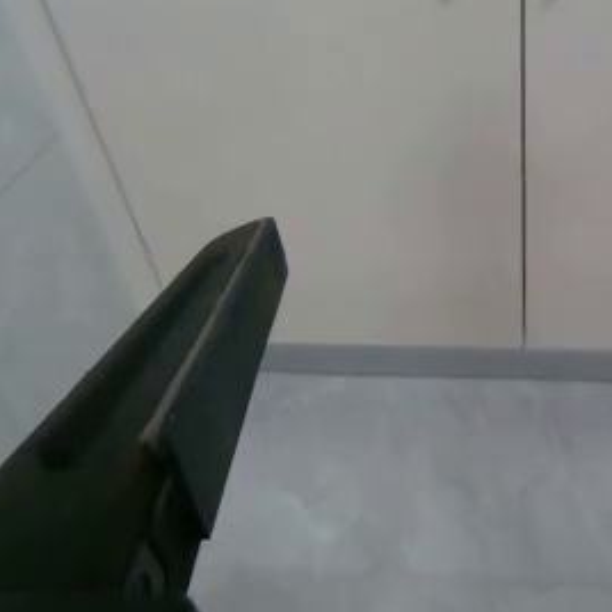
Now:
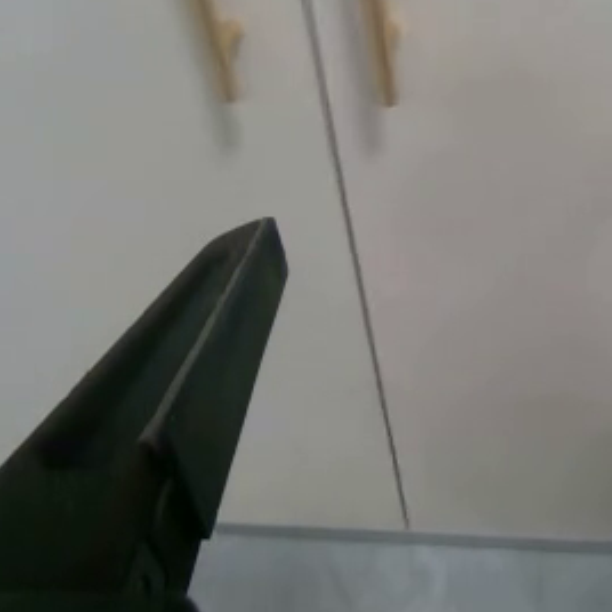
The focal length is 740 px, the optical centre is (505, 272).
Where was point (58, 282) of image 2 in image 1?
[306, 115]
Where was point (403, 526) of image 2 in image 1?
[520, 344]
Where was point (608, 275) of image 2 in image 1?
out of view
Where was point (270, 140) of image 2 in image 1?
out of view
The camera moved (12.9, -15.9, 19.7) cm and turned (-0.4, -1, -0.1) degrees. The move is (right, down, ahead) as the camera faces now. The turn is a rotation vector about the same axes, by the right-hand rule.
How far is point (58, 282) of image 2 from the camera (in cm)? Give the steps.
Same point in image 1: (306, 115)
Lens distortion: too large to triangulate
Depth by eye ~ 49.6 cm
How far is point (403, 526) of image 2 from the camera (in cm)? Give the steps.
Same point in image 1: (520, 344)
Lens distortion: small
With the camera's turn undone = (520, 344) rotated by (0.4, 1, 0.1) degrees = (533, 339)
Parallax in y = 339 - 526 = -187 px
Pixels from centre = 339 - 272 = 67 px
Depth = (focal length * move down - pixels from centre * move ahead) / parallax = (740 * (-15.9) - 67 * 19.7) / (-187) = (-11766 - 1319.9) / (-187) = -13085.9 / (-187) = 70.0 cm
